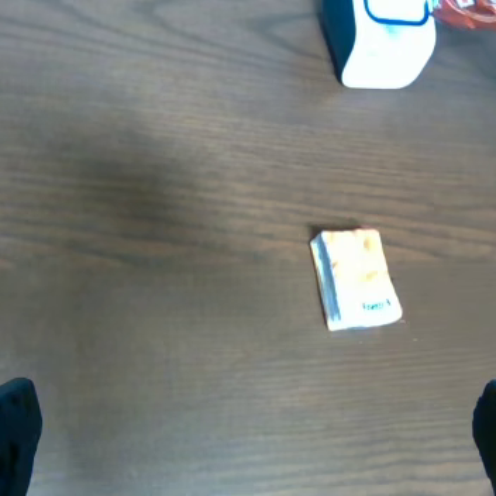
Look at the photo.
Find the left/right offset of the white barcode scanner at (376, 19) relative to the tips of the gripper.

For the white barcode scanner at (376, 19): 10.6 centimeters to the right.

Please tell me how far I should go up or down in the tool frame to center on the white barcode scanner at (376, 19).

The up/down move of the end effector in its own frame that lines it up with the white barcode scanner at (376, 19) is 7.3 centimeters up.

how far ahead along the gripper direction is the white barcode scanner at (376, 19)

Still 38.2 centimeters.

